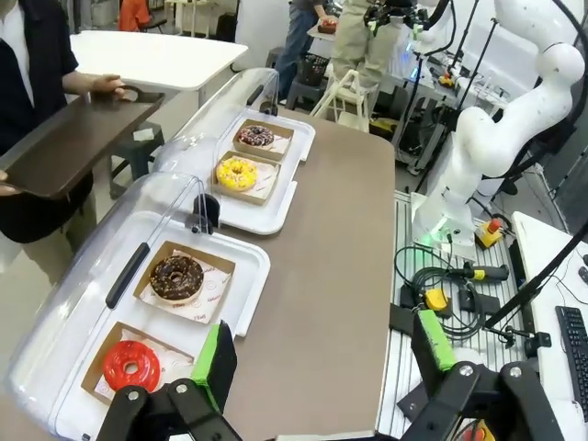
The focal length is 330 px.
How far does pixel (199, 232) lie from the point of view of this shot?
61.0 centimetres
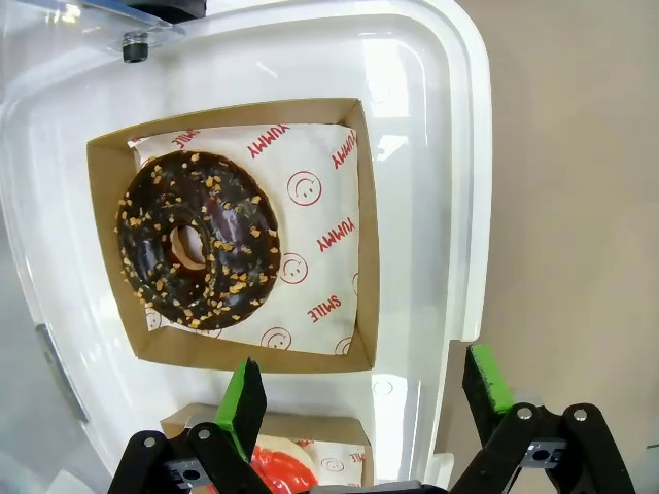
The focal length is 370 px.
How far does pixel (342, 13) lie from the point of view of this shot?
14.3 centimetres
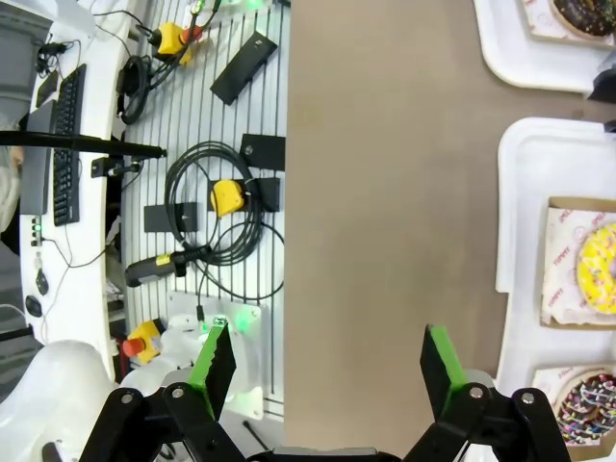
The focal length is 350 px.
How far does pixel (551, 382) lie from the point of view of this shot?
30.3 centimetres
